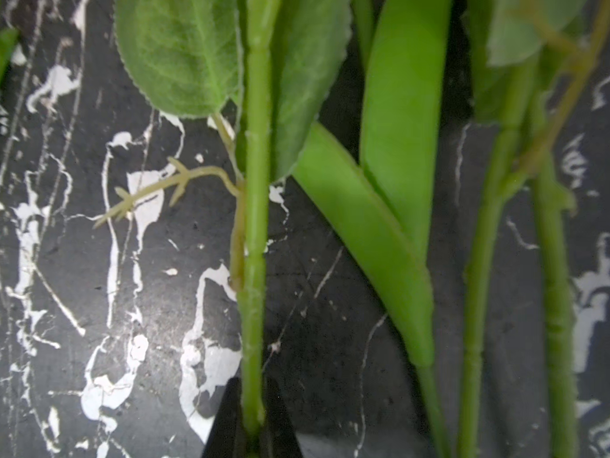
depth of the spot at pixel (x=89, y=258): 4 inches.
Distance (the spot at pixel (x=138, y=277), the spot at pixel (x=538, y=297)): 5 inches.
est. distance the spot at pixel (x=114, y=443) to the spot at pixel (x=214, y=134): 5 inches.
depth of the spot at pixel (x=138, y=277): 4 inches.
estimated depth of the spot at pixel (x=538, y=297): 4 inches.
